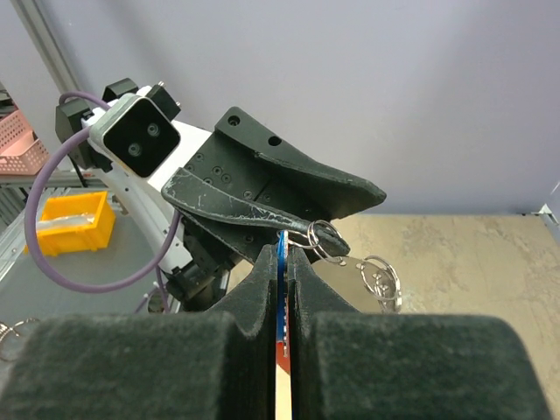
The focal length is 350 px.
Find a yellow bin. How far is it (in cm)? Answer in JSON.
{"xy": [90, 236], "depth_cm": 75.9}
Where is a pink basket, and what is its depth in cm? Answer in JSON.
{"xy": [24, 155], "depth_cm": 104.5}
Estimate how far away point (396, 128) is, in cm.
71.1
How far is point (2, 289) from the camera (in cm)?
73.4
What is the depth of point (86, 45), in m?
0.633
